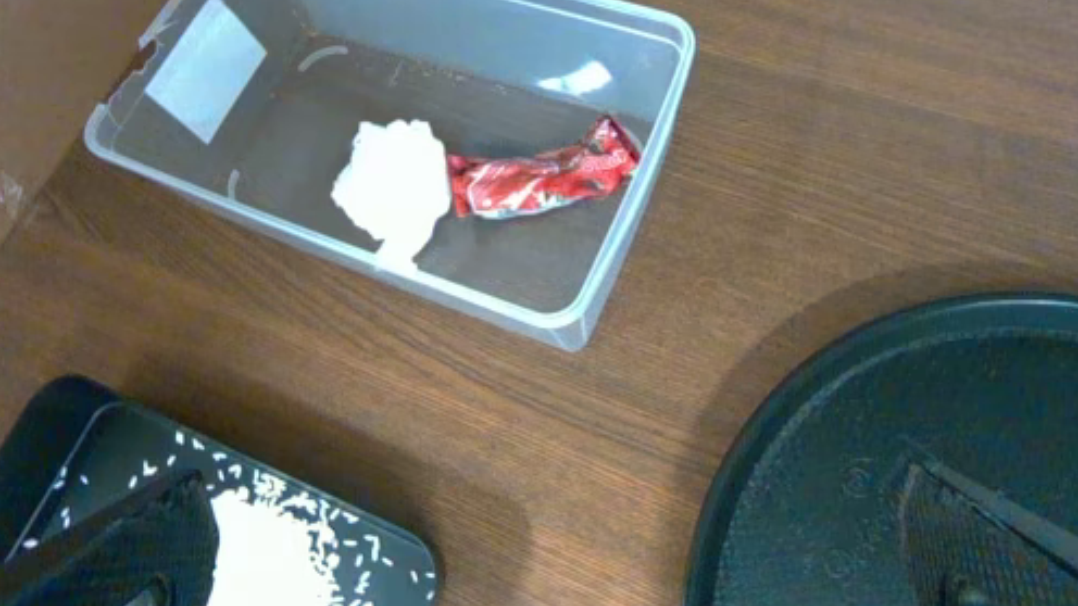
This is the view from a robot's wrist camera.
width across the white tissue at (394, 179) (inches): 3
